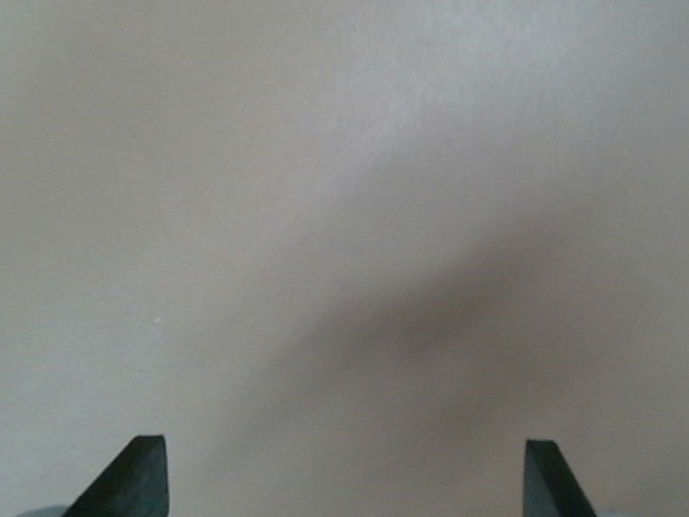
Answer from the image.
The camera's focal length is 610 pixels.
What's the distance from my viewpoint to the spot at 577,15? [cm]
29
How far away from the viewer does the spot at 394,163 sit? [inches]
13
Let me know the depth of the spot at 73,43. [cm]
34
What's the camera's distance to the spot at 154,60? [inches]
13
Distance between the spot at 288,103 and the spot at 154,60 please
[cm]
8
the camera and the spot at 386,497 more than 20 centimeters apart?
yep
